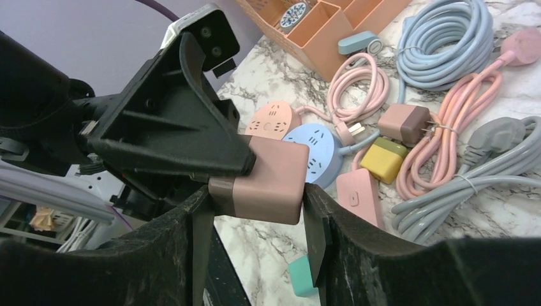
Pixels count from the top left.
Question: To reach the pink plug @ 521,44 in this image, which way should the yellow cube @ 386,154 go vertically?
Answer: up

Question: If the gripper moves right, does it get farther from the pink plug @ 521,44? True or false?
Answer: False

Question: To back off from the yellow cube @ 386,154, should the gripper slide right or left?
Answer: left

